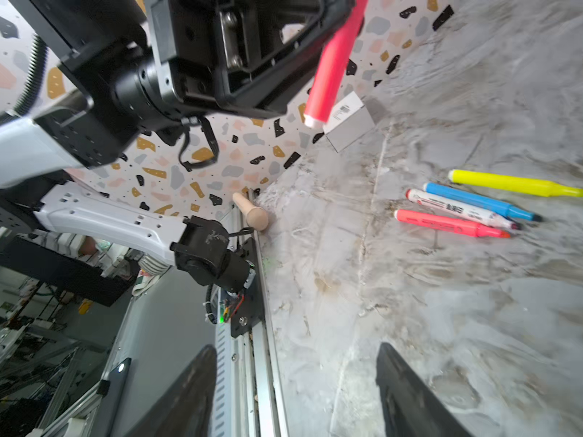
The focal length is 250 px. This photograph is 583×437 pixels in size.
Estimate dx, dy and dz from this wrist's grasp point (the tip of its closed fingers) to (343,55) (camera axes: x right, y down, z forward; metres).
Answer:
(0.025, -0.133, 0.036)

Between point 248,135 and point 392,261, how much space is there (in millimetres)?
496

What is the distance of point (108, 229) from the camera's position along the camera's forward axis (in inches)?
14.49

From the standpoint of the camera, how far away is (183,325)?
0.544 meters

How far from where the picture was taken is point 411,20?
0.589 metres

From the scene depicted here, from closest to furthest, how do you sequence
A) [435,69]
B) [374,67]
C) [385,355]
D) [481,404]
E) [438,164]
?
[385,355] < [481,404] < [438,164] < [435,69] < [374,67]

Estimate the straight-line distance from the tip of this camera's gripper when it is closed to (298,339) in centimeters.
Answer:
26.2

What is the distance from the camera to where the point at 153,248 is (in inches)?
14.98

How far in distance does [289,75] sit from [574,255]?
0.272 meters

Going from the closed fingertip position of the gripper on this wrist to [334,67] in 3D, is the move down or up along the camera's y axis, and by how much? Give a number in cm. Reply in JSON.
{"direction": "up", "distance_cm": 12.7}

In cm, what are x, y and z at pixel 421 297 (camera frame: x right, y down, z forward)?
(14.1, 8.0, 26.3)

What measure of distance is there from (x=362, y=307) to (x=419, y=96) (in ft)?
1.265

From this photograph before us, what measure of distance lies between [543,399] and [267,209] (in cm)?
50.6

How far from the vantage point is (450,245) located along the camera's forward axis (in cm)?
27.3

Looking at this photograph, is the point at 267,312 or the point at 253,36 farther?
the point at 267,312

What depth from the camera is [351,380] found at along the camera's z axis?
264mm

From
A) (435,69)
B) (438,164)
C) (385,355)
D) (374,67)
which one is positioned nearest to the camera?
(385,355)

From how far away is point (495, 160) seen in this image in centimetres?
29.3

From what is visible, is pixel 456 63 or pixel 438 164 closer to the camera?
pixel 438 164

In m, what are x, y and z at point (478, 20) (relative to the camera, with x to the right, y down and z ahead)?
(0.365, -0.360, 0.467)

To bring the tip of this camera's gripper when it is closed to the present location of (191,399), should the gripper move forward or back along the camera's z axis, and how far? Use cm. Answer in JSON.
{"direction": "back", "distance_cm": 2.1}

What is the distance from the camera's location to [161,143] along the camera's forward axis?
2.050 feet

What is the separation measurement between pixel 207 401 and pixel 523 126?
41.1 centimetres

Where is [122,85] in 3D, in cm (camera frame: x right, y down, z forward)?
(-13.7, -10.1, 20.1)

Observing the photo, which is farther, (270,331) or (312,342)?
(270,331)

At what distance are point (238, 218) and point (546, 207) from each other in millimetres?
578

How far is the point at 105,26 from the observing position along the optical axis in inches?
6.68
